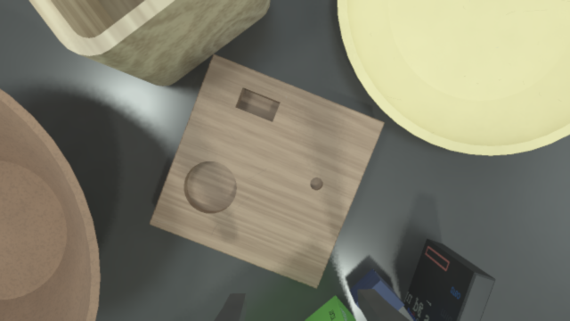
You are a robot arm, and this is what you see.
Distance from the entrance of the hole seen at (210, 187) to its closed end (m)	0.007
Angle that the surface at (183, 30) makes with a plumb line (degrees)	0
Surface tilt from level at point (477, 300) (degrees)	0
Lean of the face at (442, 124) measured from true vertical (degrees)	63
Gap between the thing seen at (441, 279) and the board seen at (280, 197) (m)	0.049
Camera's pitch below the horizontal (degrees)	86
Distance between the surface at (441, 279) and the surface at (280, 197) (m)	0.085
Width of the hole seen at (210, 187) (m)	0.026
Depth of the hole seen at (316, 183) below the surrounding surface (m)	0.004
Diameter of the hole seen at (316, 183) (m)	0.006
